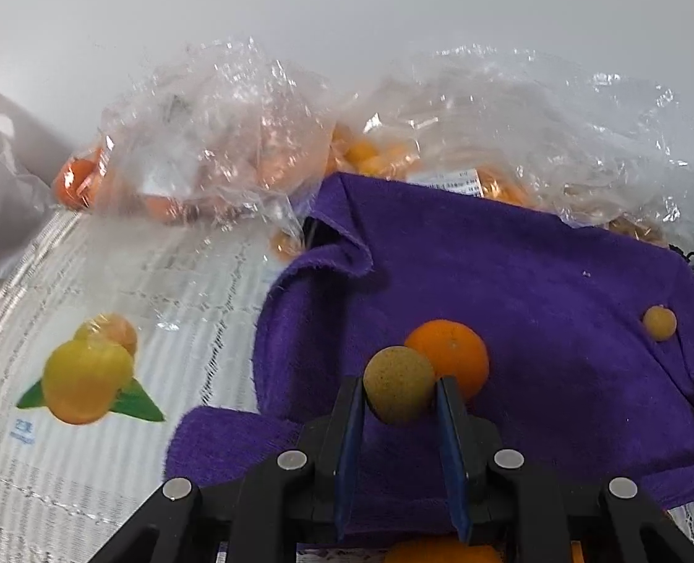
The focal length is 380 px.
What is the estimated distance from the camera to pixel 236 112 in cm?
22.9

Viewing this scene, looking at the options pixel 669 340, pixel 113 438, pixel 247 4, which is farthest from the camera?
pixel 247 4

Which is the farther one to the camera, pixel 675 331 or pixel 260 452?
pixel 675 331

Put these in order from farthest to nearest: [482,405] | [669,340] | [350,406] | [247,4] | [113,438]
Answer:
[247,4]
[669,340]
[482,405]
[113,438]
[350,406]

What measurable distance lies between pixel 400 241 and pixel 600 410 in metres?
0.162

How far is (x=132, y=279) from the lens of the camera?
0.202 m

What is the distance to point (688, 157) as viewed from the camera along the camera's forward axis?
310 millimetres

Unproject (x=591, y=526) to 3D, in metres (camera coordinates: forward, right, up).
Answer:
(0.054, 0.048, -0.051)

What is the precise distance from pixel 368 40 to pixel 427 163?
13.0 cm

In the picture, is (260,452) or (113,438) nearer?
(260,452)

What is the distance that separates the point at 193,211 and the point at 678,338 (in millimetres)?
372

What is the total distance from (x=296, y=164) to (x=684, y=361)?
12.35 inches

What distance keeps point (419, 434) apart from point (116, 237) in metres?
0.226

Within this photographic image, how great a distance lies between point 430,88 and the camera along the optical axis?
279 millimetres

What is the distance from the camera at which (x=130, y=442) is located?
13.4 cm

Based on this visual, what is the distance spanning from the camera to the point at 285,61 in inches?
10.01

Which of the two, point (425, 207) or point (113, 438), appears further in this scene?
point (425, 207)

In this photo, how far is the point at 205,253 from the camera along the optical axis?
0.226 m

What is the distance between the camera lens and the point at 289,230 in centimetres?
20.5

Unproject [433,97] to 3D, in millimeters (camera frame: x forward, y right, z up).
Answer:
(279, 67, 150)

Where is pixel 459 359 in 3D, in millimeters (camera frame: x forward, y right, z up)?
(152, 47, -33)

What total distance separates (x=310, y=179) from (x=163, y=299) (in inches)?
4.51

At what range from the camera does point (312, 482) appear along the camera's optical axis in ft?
0.243
